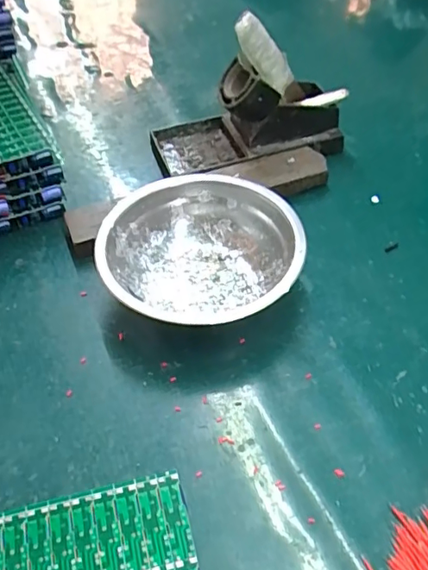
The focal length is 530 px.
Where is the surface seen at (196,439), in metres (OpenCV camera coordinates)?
(-0.010, 0.085, 0.287)

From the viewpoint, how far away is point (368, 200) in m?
0.411

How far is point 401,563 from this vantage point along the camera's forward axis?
242 mm

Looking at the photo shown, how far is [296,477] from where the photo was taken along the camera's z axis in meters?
0.273

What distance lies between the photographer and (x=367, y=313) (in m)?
0.343

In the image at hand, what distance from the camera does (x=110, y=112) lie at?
496mm

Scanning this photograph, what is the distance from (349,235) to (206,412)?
0.572 ft

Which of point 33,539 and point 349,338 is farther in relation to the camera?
point 349,338

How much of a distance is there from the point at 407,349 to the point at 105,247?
0.196m

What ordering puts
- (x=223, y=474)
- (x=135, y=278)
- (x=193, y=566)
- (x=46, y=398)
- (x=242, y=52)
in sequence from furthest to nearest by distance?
(x=242, y=52) > (x=135, y=278) > (x=46, y=398) > (x=223, y=474) > (x=193, y=566)

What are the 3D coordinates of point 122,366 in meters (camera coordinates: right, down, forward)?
(-0.056, 0.050, 0.321)

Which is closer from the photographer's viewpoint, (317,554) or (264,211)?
(317,554)

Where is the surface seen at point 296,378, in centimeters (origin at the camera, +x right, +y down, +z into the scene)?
(4.9, 5.6, 31.1)

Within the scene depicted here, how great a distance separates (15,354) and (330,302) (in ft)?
0.671

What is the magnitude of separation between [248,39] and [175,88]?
0.458 feet

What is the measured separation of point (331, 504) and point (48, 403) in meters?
0.166

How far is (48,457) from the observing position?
0.923 feet

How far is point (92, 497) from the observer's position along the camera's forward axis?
25.4 centimetres

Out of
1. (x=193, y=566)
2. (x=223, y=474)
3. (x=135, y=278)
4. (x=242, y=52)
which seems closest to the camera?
(x=193, y=566)

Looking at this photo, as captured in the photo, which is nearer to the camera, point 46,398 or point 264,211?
point 46,398

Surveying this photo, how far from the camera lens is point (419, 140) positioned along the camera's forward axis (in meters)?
0.459

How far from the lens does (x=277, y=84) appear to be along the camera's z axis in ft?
1.440

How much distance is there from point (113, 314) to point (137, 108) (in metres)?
0.236
